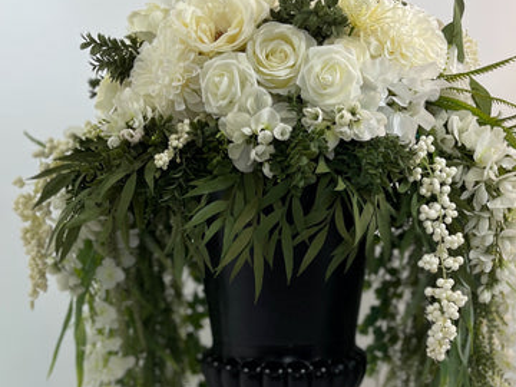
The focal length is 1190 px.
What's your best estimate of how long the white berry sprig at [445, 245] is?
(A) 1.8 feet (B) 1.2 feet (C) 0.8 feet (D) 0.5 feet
C

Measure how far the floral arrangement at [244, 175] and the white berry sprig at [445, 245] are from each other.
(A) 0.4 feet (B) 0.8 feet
B

